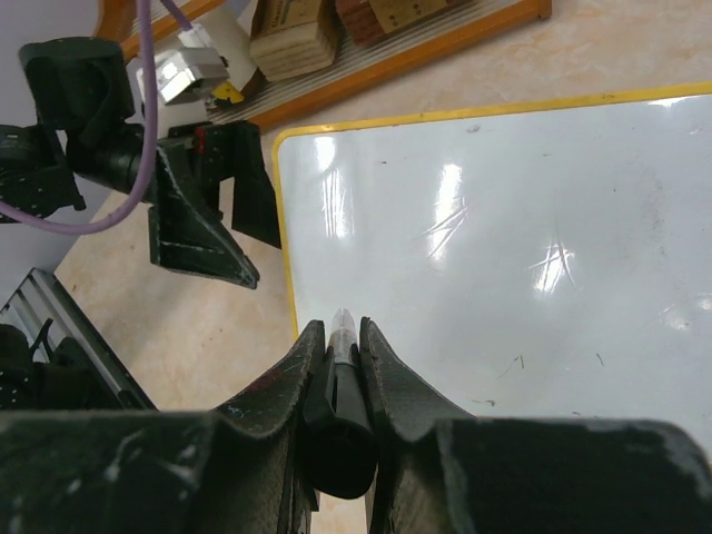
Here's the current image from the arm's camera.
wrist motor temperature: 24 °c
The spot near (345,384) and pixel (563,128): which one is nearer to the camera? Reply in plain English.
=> The spot near (345,384) is in front.
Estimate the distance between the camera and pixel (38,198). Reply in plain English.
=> The camera is 34.4 centimeters from pixel (38,198).
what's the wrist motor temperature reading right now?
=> 24 °c
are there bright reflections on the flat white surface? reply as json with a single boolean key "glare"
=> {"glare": true}
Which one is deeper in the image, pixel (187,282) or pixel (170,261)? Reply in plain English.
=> Pixel (187,282) is the more distant one.
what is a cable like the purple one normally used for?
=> it's normally used to carry power or data between devices.
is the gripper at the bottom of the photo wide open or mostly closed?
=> mostly closed
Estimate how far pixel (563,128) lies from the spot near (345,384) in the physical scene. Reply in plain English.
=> 20.9 centimeters
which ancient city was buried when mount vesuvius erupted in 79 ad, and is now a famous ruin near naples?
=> pompeii
